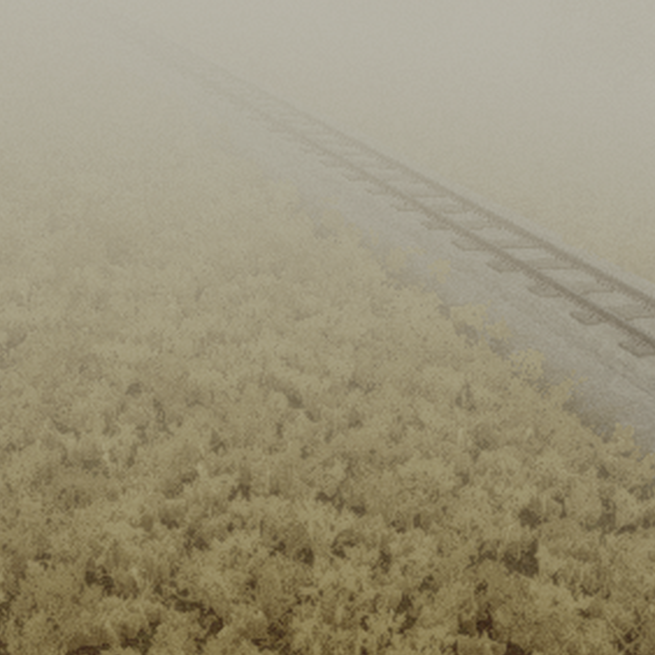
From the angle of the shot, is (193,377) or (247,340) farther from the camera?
(247,340)

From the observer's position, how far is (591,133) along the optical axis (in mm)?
34648

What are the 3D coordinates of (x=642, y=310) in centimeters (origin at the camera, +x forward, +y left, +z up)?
(1327, -588, 34)

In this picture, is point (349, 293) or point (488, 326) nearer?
point (488, 326)

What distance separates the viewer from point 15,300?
12.3m

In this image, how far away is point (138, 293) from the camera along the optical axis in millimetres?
12730

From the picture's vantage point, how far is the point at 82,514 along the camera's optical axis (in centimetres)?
695

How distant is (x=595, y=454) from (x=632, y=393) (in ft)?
4.82

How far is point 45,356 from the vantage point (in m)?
9.87

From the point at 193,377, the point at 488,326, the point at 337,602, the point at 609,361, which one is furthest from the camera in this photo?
the point at 488,326

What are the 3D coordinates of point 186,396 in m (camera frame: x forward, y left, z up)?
(9.89, 1.72, -0.93)

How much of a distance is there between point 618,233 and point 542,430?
12214mm

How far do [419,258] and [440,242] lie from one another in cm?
95

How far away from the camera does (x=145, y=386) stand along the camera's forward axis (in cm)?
1009

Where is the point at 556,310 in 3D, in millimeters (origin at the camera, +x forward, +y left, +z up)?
(12884, -4086, 300)

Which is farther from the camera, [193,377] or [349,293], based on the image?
[349,293]

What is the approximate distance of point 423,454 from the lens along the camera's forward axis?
9188mm

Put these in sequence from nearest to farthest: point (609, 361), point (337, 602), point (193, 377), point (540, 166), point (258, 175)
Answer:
1. point (337, 602)
2. point (193, 377)
3. point (609, 361)
4. point (258, 175)
5. point (540, 166)

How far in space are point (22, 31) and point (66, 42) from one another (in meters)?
2.87

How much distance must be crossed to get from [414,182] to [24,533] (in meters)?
15.0
